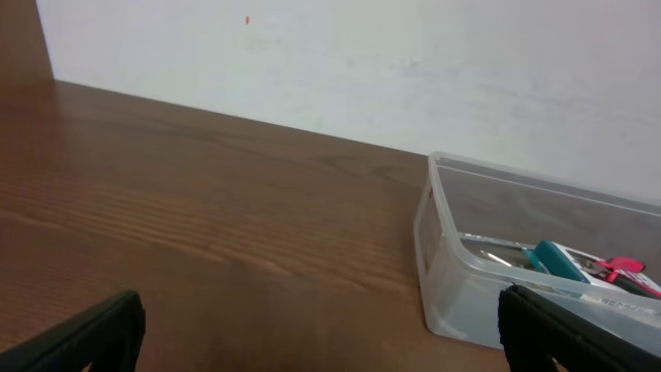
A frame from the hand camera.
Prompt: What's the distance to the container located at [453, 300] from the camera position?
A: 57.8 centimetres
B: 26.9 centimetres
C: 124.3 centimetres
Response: B

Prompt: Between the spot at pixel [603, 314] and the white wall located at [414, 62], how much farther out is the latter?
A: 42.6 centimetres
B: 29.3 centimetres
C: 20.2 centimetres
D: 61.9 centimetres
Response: B

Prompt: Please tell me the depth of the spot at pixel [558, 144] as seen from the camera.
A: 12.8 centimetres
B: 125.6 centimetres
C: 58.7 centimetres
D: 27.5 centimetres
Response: C

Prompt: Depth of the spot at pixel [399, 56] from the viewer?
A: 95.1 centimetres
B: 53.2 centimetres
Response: B

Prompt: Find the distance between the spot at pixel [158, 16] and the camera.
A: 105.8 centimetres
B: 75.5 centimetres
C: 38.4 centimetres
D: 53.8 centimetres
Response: D

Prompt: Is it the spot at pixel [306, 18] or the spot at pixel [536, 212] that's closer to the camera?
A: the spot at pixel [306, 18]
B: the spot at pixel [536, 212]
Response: B

